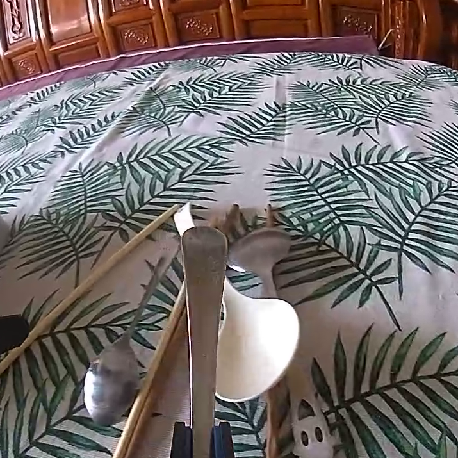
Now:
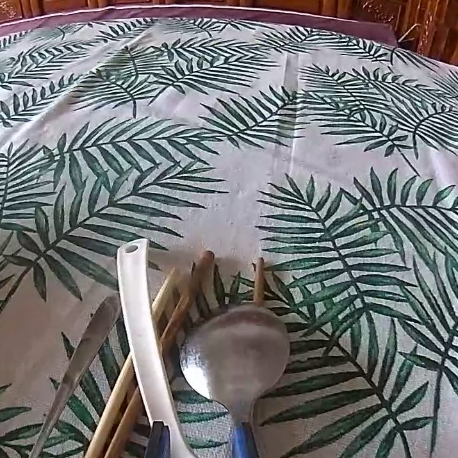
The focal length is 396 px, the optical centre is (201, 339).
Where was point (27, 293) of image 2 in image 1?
[116, 244]
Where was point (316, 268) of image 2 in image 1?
[306, 205]
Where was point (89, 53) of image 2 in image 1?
[122, 95]
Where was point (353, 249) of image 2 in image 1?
[331, 193]
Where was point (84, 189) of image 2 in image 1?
[145, 183]
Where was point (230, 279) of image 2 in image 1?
[251, 218]
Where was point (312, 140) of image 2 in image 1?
[299, 134]
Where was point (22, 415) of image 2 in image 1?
[122, 307]
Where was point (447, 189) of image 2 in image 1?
[402, 149]
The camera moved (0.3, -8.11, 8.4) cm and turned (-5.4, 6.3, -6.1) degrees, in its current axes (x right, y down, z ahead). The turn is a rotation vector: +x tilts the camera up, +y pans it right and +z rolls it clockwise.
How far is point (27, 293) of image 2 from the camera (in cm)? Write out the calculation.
Match in image 1: (116, 244)
Lens distortion: too large to triangulate
Estimated depth: about 18.1 cm
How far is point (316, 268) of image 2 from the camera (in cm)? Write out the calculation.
Match in image 1: (306, 205)
Lens distortion: too large to triangulate
Estimated depth: about 18.3 cm
